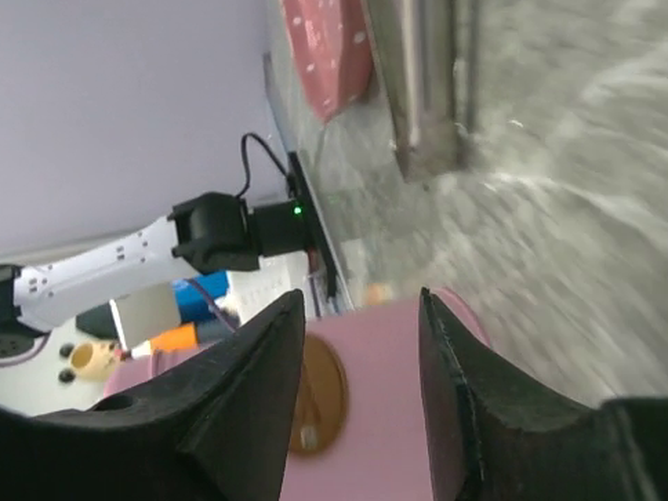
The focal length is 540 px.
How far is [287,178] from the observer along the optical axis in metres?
0.700

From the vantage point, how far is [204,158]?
907 mm

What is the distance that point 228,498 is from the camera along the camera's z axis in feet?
0.263

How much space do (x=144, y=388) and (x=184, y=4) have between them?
2.392 ft

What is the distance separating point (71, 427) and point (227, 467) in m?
0.039

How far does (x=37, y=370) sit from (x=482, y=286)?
2.845m

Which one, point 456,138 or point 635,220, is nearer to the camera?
point 635,220

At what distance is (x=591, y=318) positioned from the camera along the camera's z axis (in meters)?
0.158

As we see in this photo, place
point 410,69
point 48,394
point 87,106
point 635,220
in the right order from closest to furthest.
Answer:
point 635,220 → point 410,69 → point 87,106 → point 48,394

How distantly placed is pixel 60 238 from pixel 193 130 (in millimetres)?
313

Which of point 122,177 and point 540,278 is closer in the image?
point 540,278

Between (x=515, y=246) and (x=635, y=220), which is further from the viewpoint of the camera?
(x=515, y=246)

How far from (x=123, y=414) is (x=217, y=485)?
0.053 ft

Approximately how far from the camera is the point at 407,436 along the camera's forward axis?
279mm

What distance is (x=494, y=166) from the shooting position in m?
0.197

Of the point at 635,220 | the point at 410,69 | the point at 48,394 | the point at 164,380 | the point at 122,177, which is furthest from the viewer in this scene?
the point at 48,394

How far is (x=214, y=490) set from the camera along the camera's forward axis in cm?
7.4

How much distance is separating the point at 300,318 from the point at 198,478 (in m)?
0.072

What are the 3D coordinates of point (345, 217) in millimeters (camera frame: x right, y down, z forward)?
(11, -30, 483)

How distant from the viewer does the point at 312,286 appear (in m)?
0.743

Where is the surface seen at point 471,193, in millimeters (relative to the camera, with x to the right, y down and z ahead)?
(57, -24, 221)

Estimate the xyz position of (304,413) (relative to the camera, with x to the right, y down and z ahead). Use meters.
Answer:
(-0.015, 0.083, 0.280)

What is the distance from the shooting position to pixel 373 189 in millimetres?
372
